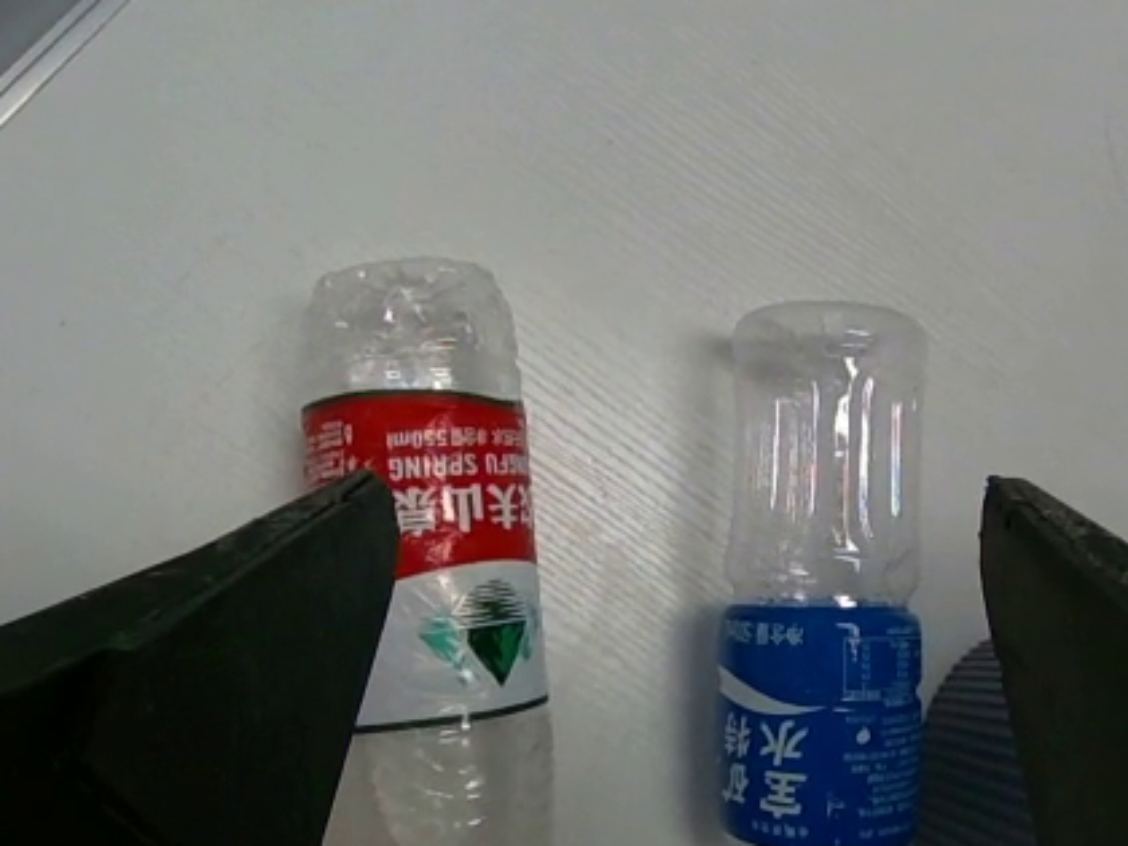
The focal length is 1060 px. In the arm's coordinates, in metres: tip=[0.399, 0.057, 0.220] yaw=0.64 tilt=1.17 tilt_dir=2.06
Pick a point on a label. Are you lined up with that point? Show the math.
Label: at (463, 632)
Spot straight below the gripper: (518, 573)
Gap right in the image ≈ -0.014 m
Gap up in the image ≈ -0.016 m
Image right, in the arm's axes = (cos(yaw), sin(yaw)) = (cos(0.64), sin(0.64)) = (0.802, 0.597)
Image up, in the arm's axes = (-sin(yaw), cos(yaw)) = (-0.597, 0.802)
Move = gap right × image right + gap up × image up = -0.014 × (0.802, 0.597) + (-0.016) × (-0.597, 0.802) = (-0.002, -0.021) m
Target = tip + move = (0.399, 0.057) + (-0.002, -0.021) = (0.397, 0.036) m
Length of the move = √((-0.002)² + (-0.021)²) = 0.021 m
Lined up (within 0.02 m)? 0.021 ≥ 0.02, so no
